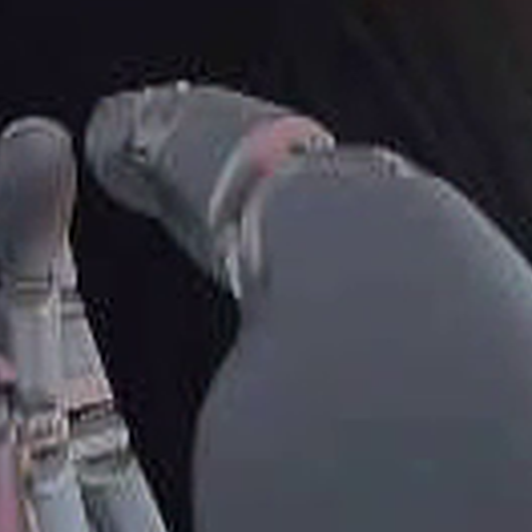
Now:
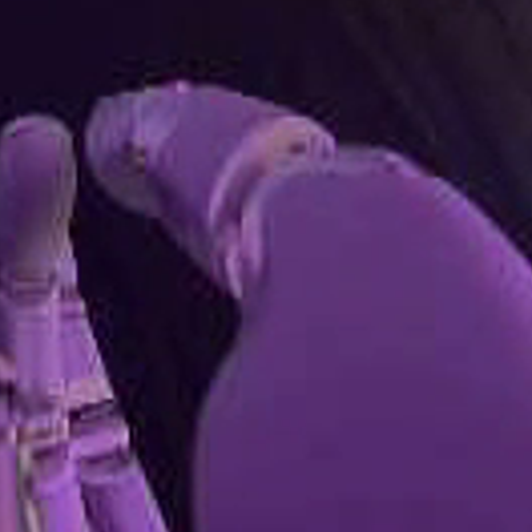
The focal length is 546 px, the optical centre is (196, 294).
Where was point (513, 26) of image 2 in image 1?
[510, 26]
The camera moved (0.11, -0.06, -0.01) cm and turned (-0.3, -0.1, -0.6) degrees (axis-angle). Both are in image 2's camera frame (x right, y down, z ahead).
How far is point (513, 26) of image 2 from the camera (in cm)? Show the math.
Same point in image 1: (510, 26)
Lens distortion: too large to triangulate
Depth: about 137.8 cm
